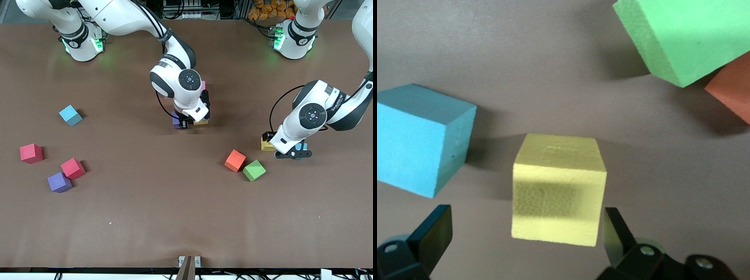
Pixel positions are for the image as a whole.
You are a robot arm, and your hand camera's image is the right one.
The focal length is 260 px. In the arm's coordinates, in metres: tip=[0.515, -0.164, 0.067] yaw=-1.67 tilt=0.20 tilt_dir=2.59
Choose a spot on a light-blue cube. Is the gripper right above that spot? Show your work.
Light-blue cube: at (408, 136)
Where the gripper would land: (530, 211)
Offset right in the picture ≈ -0.080 m
Offset up in the picture ≈ 0.050 m
Picture right, in the arm's axes = (cos(yaw), sin(yaw)) = (cos(-1.67), sin(-1.67)) = (-0.099, -0.995)
Picture up, in the arm's axes = (-sin(yaw), cos(yaw)) = (0.995, -0.099)
Move = offset right * picture right + offset up * picture up = -0.080 * (-0.099, -0.995) + 0.050 * (0.995, -0.099) = (0.058, 0.075) m
Target = tip + move = (0.515, -0.164) + (0.058, 0.075) = (0.573, -0.089) m
Distance to move = sqrt(0.058^2 + 0.075^2) = 0.095 m
Lined up (within 0.02 m)? 0.095 >= 0.02, so no
